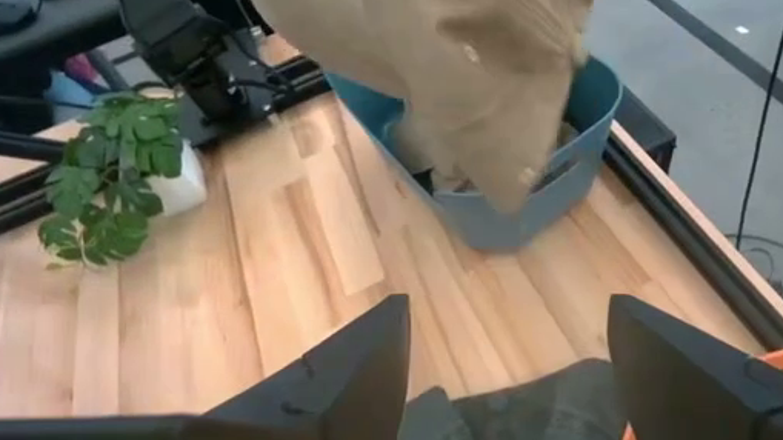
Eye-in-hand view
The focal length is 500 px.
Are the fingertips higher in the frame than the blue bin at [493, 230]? no
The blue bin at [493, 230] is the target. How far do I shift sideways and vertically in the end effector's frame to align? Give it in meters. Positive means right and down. 0.012, 0.096
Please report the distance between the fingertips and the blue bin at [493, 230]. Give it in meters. 0.325
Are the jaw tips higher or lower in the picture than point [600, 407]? higher
